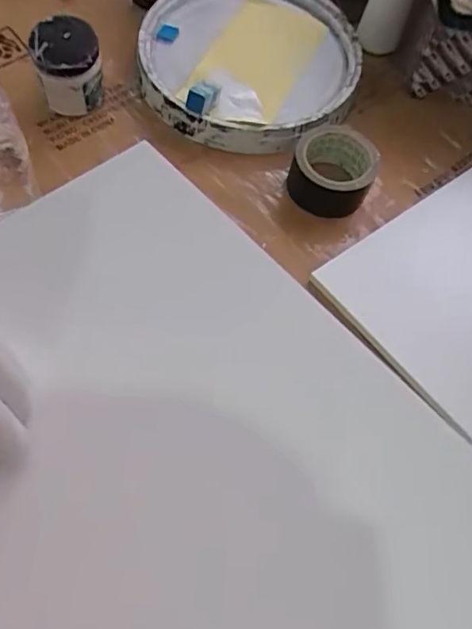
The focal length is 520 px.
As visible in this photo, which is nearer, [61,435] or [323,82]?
[61,435]

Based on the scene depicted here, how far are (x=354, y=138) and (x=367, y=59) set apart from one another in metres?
0.173

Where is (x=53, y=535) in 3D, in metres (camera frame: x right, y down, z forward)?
(-0.098, 0.119, 0.264)

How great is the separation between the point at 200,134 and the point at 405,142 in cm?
29.2

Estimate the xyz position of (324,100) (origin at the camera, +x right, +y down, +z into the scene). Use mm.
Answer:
(109, -268, 688)

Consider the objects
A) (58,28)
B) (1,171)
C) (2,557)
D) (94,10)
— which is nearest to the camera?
(2,557)

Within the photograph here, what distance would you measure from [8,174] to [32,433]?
339 millimetres

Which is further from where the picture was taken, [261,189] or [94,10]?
[94,10]

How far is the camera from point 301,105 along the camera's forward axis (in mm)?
690

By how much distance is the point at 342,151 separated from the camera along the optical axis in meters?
0.648

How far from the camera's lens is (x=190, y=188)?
0.361m

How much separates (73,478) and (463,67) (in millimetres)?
682

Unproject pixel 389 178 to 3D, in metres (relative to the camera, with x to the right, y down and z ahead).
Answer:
(0.207, -0.185, 0.750)

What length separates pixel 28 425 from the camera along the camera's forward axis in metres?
0.271

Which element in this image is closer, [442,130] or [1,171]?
[1,171]

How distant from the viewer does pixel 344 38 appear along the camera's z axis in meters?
0.729

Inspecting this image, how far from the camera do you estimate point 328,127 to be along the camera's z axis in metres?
0.645

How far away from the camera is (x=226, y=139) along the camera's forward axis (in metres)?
0.648

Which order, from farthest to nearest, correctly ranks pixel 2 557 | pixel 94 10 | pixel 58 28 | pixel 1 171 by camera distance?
1. pixel 94 10
2. pixel 58 28
3. pixel 1 171
4. pixel 2 557

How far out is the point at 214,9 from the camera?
0.746 m

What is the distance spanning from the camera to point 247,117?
64.1 centimetres

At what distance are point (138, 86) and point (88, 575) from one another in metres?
0.598

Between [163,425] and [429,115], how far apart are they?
0.637 metres
